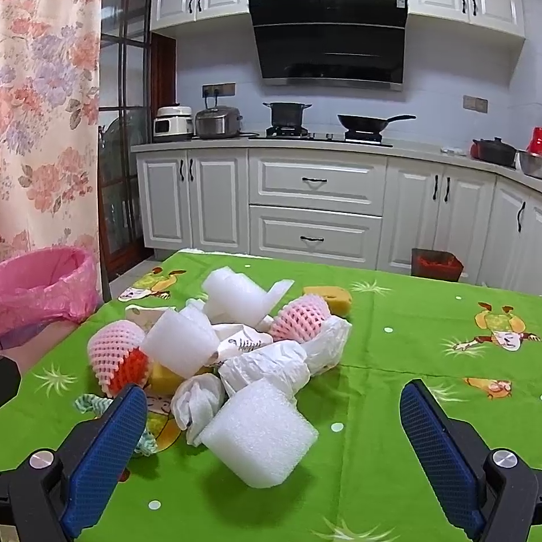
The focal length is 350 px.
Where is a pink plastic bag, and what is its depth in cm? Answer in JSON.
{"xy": [22, 309], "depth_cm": 40.2}
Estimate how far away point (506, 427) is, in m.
0.304
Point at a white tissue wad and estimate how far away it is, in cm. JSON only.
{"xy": [324, 351], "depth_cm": 33.7}
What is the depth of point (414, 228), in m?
1.740
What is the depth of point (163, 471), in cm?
27.9
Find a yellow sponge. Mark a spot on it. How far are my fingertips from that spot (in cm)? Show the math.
Where the fingertips would meet: pixel (277, 391), depth ≈ 12.9 cm
Yellow sponge: pixel (337, 299), depth ≈ 49.7 cm
Ahead = object depth - fingertip depth = 49.7 - 12.9 = 36.8 cm
Right of the fingertips ≈ 8.8 cm
Down from the fingertips ≈ -2.9 cm
Distance = √(ahead² + right² + down²) = √(36.8² + 8.8² + (-2.9)²) = 37.9 cm
